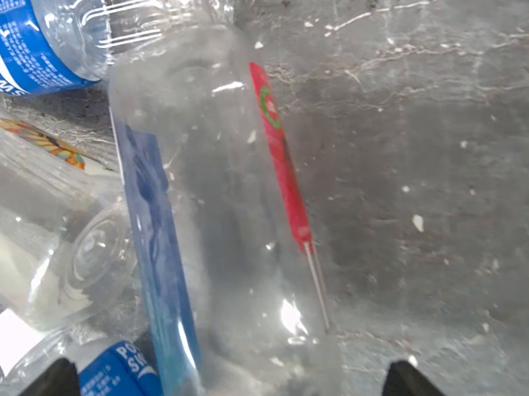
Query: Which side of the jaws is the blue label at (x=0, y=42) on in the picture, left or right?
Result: left
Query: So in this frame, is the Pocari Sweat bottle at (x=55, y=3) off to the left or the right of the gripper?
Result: left
